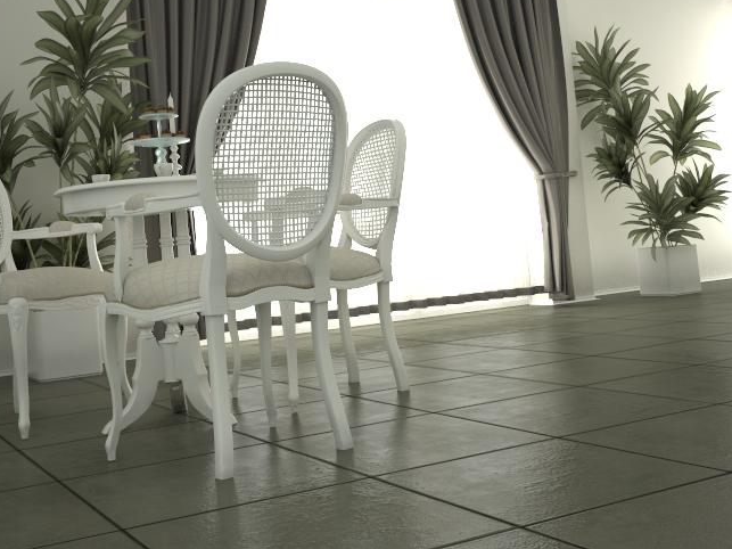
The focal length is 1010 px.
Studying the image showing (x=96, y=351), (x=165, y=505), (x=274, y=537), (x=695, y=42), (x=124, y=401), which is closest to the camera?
(x=274, y=537)

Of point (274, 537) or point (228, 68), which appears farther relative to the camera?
point (228, 68)

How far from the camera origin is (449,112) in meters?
6.91

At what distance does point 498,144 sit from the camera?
23.5ft

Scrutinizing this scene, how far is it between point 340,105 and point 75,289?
1.43 m

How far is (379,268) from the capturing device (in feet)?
12.5

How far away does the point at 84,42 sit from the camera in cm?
501

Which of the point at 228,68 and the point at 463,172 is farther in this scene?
the point at 463,172

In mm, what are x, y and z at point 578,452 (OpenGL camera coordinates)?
(535, -444, -2586)

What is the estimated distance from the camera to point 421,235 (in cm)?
678

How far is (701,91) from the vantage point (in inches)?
300

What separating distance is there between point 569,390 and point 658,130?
4648 millimetres

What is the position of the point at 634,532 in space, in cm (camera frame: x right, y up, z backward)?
(49, -47, -190)

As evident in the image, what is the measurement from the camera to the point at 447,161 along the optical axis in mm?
6902

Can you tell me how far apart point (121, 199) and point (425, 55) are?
401 cm

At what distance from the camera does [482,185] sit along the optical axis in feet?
23.1

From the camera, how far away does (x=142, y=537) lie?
2133 mm

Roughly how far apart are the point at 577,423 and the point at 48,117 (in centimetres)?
319

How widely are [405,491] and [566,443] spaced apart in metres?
0.57

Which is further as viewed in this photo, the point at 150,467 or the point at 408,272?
the point at 408,272

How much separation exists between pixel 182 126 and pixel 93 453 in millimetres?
3039

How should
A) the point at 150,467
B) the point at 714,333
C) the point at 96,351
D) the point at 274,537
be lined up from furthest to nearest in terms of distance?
the point at 96,351 → the point at 714,333 → the point at 150,467 → the point at 274,537

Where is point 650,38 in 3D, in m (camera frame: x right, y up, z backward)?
(2.41, 2.00, -8.40)
